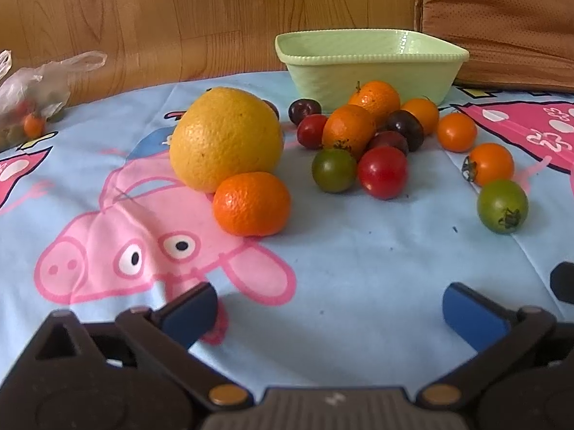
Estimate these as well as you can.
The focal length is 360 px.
(1) Is the small mandarin at column 252, row 204's pixel column index in the image lower than the red tomato at column 383, row 172's?
Solution: yes
(2) If you swept your gaze across the photo from one side edge to the other, which edge, left or right, should you start from to reach the red tomato at column 383, row 172 as late as possible?
Solution: left
